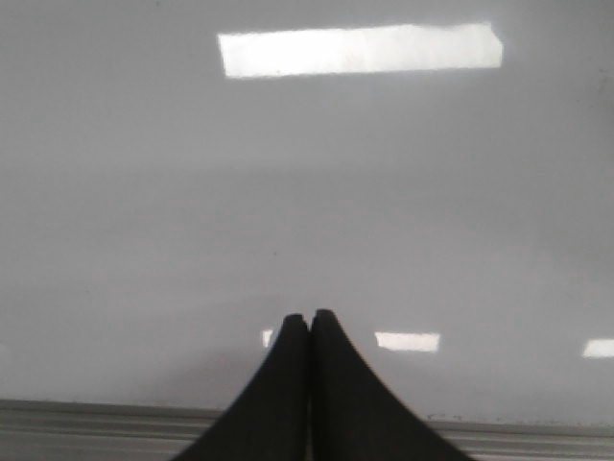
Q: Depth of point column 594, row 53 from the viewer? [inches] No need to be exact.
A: around 6 inches
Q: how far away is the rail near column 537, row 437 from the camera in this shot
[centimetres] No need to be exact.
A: around 14 centimetres
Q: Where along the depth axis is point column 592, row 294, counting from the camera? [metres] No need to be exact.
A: around 0.16 metres
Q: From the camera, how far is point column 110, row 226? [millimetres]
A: around 163 millimetres
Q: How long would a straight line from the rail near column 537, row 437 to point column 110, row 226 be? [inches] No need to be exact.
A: around 6 inches
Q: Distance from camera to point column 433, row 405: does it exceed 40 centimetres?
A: nope
